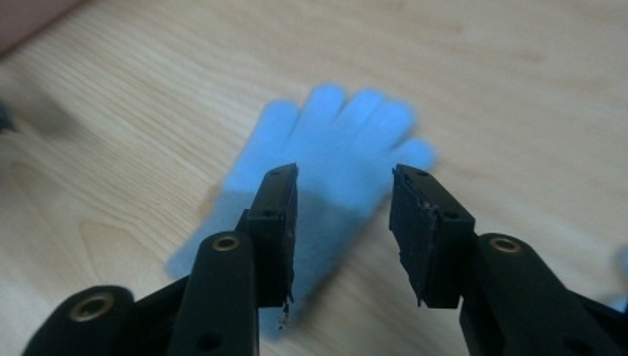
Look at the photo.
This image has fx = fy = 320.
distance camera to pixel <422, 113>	0.176 m
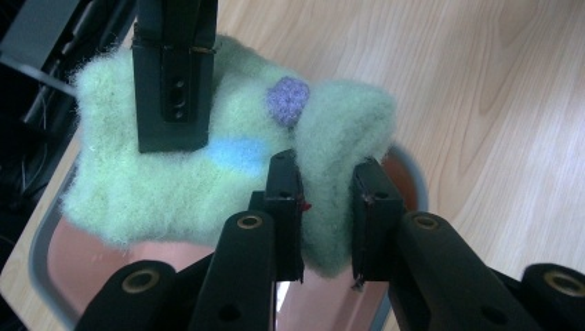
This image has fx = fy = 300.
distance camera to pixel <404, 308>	0.069 m
